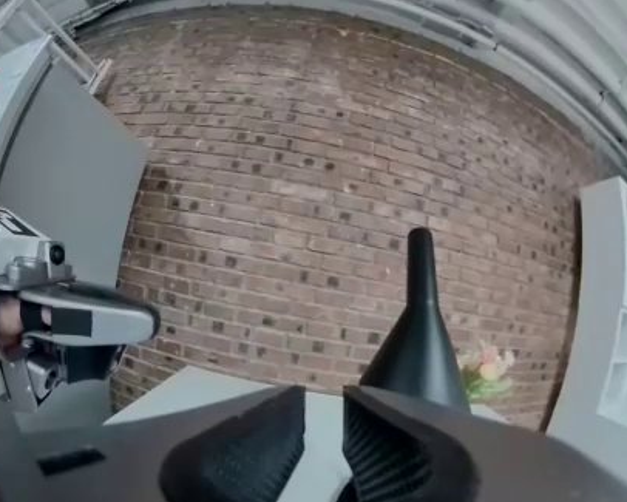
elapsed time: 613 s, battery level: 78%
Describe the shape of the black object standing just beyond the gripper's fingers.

It is shaped like a cone that narrows into a tall, thin neck with a rounded tip.

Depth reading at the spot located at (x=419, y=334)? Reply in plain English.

That's 25.4 centimeters.

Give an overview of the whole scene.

A gripper's dark fingers reach toward a white surface where a black object stands, with some pale flowers behind it. Another device with a hand at it is on the left, and white furniture is on the right. A large wall fills the background beneath a pale ceiling with pipes.

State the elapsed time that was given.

The elapsed time is 613 s.

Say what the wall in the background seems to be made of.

The wall seems to be made of bricks.

